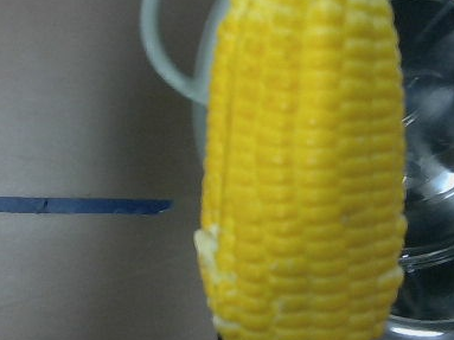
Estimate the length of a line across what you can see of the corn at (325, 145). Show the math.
True size ≈ 4.4 cm
Edges: (208, 145), (403, 145)
Size in the image = 403 - 208 = 195 px
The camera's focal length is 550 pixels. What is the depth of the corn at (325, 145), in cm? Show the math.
Distance from the camera = focal length · true size / size in the image = 550 · 4.4 / 195 = 12.4 cm
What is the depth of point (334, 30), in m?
0.112
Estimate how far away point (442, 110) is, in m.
0.332
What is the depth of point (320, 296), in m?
0.117
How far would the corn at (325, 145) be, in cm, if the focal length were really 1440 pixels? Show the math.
Distance from the camera = focal length · true size / size in the image = 1440 · 4.4 / 195 = 32.5 cm
